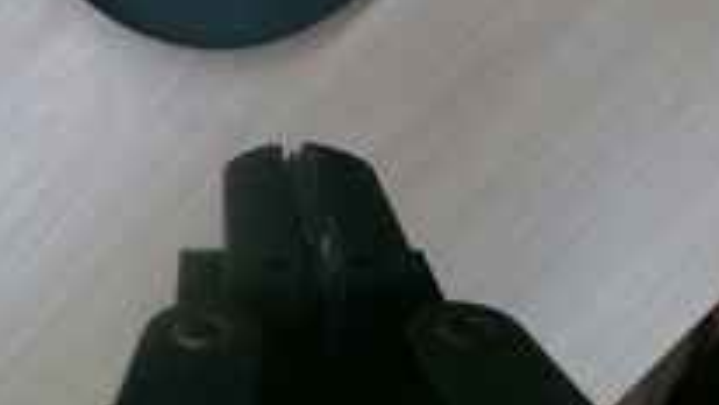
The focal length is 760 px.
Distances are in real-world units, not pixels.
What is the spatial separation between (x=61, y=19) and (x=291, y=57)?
92 millimetres

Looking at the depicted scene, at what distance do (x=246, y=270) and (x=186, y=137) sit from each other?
22.0cm

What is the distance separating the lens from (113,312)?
29.9cm

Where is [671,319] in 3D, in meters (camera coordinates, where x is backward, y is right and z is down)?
(-0.344, 0.126, 0.048)

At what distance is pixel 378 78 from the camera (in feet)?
1.01

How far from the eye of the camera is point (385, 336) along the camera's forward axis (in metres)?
0.09

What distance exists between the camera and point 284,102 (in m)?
0.30

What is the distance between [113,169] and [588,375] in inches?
8.43

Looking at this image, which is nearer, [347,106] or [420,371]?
[420,371]

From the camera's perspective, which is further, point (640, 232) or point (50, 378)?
point (640, 232)

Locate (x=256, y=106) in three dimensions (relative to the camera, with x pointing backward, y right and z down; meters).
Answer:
(-0.298, -0.042, -0.038)

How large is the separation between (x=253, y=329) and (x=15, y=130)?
0.805 ft

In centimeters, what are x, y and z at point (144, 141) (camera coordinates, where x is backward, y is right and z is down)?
(-29.1, -8.6, -2.4)

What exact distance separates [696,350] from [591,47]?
0.19 m

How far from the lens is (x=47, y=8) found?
10.89 inches

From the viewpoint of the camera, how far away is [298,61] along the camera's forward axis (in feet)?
0.98

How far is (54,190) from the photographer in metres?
0.29

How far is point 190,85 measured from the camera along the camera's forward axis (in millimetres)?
292

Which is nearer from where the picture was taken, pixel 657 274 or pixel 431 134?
pixel 431 134

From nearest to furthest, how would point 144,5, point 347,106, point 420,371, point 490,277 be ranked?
1. point 420,371
2. point 144,5
3. point 347,106
4. point 490,277

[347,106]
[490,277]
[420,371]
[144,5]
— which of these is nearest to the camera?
[420,371]

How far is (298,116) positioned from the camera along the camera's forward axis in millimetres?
303

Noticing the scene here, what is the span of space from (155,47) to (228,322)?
0.770 feet
